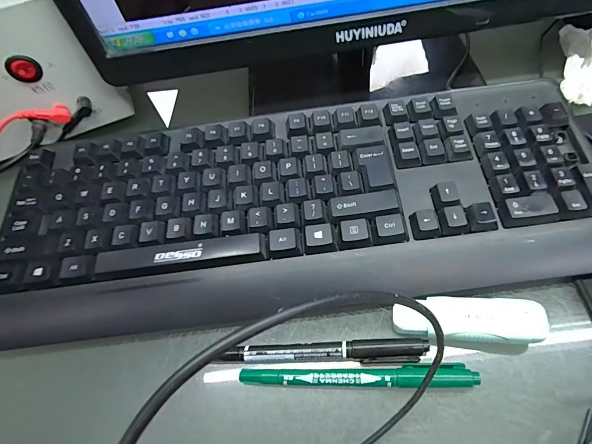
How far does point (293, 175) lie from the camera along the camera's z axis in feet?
0.840

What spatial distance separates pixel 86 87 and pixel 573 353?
0.425 meters

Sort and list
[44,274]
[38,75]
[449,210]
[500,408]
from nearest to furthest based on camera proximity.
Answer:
1. [500,408]
2. [449,210]
3. [44,274]
4. [38,75]

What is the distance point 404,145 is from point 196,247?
0.538 feet

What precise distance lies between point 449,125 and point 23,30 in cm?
32.6

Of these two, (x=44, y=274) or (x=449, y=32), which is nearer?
(x=44, y=274)

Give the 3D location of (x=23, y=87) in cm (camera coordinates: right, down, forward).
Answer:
(-22.0, -11.0, 31.0)

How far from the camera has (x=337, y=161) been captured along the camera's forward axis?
0.835 ft

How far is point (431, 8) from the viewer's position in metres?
0.263

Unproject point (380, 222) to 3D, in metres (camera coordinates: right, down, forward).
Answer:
(0.057, 0.001, 0.229)

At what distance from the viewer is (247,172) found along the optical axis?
0.861ft

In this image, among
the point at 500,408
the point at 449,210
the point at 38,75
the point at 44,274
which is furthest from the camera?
the point at 38,75

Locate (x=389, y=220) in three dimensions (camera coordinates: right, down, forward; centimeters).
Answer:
(6.3, -0.1, 22.9)

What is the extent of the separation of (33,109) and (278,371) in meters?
0.295

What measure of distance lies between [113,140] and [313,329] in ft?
0.703

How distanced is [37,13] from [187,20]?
10.7cm

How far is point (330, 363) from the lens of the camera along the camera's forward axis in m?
0.212

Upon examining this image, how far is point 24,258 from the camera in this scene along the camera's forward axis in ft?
0.848

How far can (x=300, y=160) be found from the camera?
0.261 metres

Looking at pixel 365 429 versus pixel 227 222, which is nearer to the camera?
pixel 365 429

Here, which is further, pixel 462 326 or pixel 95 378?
pixel 95 378

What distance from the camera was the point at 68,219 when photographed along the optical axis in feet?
0.879

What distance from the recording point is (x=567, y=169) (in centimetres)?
22.5
